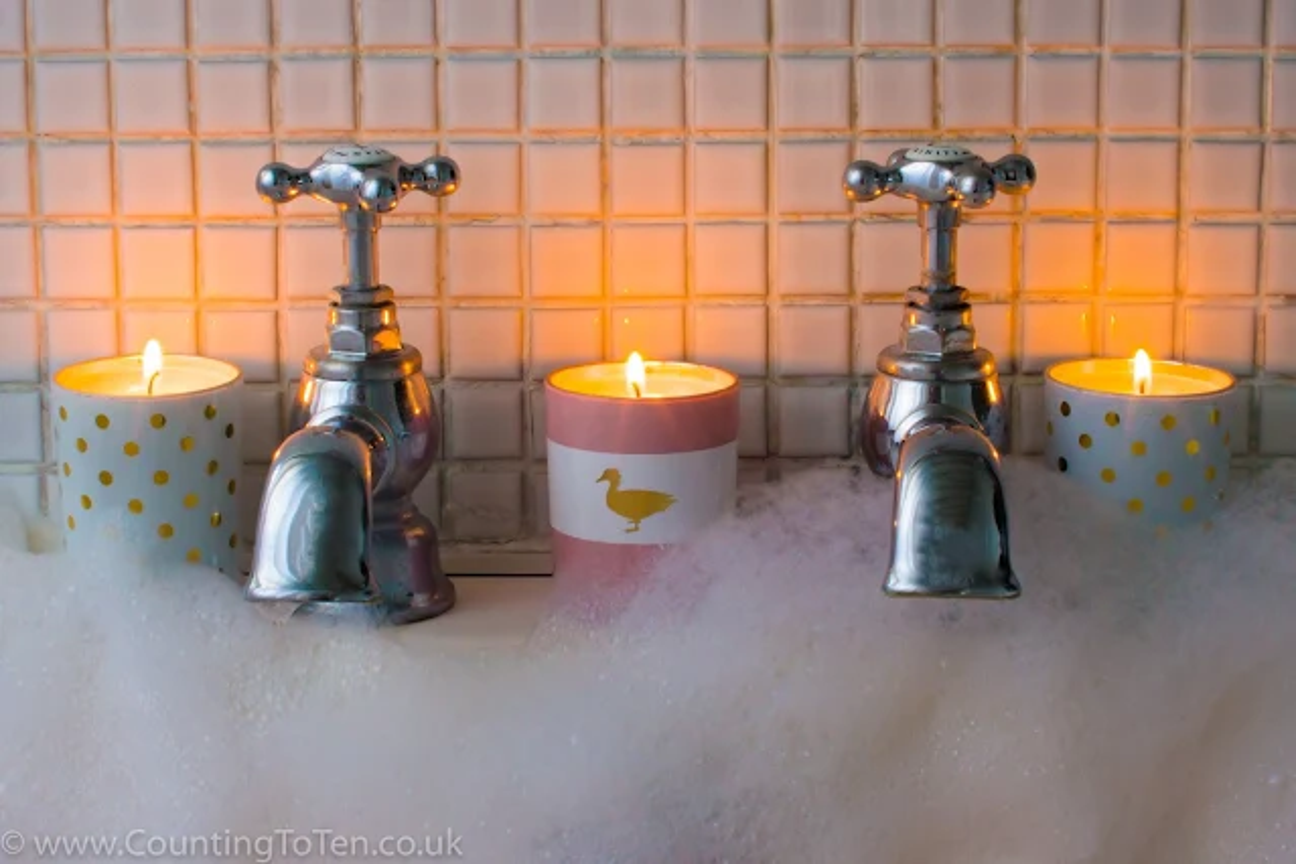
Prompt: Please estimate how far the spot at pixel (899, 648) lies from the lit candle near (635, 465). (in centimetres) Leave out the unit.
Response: 11.7

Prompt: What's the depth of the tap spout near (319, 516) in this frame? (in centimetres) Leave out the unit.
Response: 90.1

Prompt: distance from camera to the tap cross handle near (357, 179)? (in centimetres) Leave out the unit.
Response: 95.3

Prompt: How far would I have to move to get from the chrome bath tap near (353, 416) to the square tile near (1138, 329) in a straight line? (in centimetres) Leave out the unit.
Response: 31.1

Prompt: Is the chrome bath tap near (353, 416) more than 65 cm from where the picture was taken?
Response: yes

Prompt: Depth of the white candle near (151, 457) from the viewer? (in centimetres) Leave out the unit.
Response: 99.0

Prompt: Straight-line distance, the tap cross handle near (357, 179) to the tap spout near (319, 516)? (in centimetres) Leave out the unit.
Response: 12.8

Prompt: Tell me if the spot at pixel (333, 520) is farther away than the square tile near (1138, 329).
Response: no

